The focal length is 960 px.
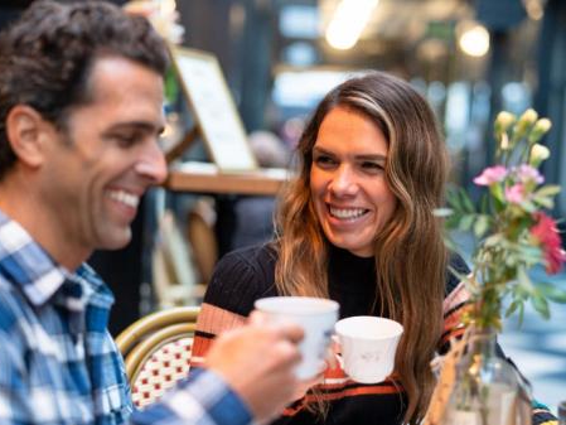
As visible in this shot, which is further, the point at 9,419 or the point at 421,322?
the point at 421,322

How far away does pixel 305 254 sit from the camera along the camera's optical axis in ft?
6.66

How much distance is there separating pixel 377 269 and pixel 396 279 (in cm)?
5

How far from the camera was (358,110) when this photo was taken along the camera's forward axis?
198 cm

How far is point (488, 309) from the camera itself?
4.43 ft

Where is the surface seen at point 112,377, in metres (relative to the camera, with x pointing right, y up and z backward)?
(-0.22, -0.22, -1.26)

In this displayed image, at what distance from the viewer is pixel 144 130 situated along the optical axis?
1107 millimetres

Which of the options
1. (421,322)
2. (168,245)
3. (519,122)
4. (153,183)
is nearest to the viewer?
(153,183)

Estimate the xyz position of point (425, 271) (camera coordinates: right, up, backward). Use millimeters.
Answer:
(298, -124, -1999)

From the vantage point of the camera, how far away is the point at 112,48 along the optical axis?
1084mm

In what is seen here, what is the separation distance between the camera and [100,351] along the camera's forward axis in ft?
3.98

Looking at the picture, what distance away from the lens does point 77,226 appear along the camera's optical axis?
1.09 meters

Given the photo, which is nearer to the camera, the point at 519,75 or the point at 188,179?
the point at 188,179

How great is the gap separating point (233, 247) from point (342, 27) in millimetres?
12721

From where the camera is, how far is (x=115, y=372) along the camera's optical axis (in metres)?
1.28

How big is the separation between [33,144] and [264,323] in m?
0.32

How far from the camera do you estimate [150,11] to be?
3281 mm

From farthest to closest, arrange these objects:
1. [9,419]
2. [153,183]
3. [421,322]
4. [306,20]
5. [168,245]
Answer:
1. [306,20]
2. [168,245]
3. [421,322]
4. [153,183]
5. [9,419]

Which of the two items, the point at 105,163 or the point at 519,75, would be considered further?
the point at 519,75

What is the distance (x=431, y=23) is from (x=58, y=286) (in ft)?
54.2

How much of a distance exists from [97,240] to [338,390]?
0.89 meters

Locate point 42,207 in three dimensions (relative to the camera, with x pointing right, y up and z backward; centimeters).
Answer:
(-27, 1, -108)

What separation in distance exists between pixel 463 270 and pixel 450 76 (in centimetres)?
1885
